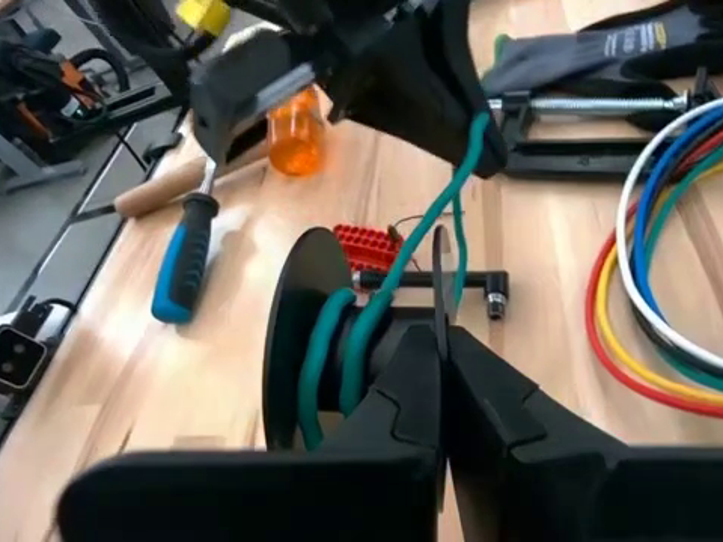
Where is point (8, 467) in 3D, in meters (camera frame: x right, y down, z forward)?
(-0.278, 0.155, 0.396)

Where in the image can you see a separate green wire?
(404, 261)

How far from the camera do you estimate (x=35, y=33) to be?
129.63 inches

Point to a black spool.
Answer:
(302, 339)

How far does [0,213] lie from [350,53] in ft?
11.488

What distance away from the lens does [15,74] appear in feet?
2.330

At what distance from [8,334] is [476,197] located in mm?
414

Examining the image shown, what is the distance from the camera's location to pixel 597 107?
34.2 cm

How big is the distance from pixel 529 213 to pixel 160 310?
0.293m

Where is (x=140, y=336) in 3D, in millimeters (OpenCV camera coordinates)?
(-189, 56, 428)

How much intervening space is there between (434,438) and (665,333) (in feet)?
0.680

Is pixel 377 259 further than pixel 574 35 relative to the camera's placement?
No

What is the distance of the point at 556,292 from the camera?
0.282m

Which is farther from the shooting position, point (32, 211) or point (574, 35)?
point (32, 211)

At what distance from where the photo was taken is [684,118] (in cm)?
28.8

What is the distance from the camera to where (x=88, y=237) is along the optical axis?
7.559ft

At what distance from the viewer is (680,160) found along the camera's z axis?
282 millimetres

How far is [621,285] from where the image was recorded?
0.874 feet

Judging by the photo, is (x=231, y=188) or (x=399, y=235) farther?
(x=231, y=188)
